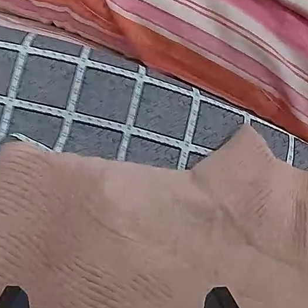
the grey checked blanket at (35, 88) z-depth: 9.4 inches
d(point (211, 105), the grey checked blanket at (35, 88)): 5.0 inches
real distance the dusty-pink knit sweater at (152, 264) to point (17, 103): 5.7 inches
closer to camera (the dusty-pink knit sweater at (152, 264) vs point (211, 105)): the dusty-pink knit sweater at (152, 264)
